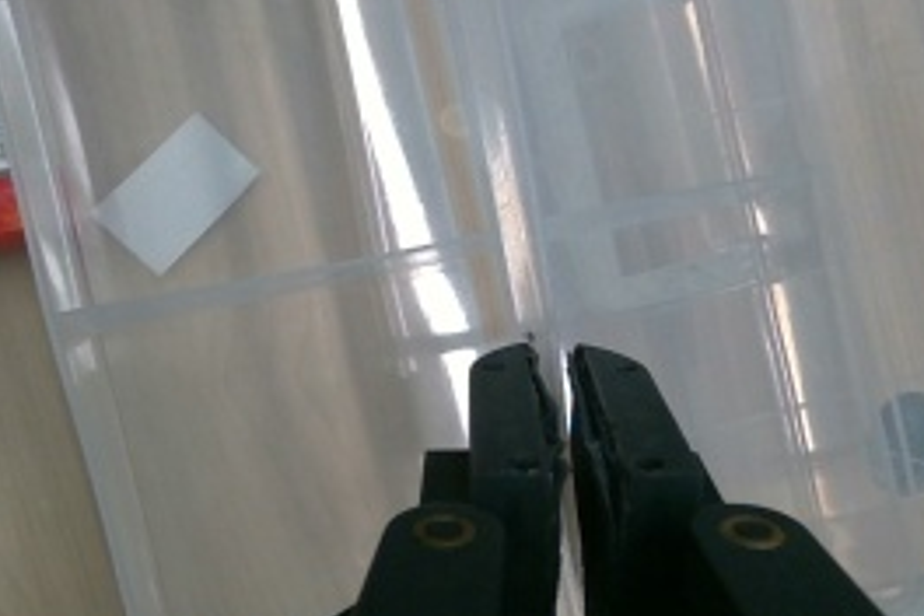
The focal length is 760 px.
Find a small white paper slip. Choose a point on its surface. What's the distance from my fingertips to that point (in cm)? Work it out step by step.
Where the fingertips would meet: pixel (544, 418), depth ≈ 11.2 cm
Small white paper slip: pixel (190, 180), depth ≈ 28.0 cm
Forward = object depth − fingertip depth = 28.0 − 11.2 = 16.8 cm
Right of the fingertips ≈ -11.7 cm
Down from the fingertips ≈ -7.6 cm
Total distance = √(forward² + right² + down²) = √(16.8² + (-11.7)² + (-7.6)²) = 21.8 cm
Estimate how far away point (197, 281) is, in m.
0.281
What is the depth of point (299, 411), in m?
0.288
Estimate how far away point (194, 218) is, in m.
0.280
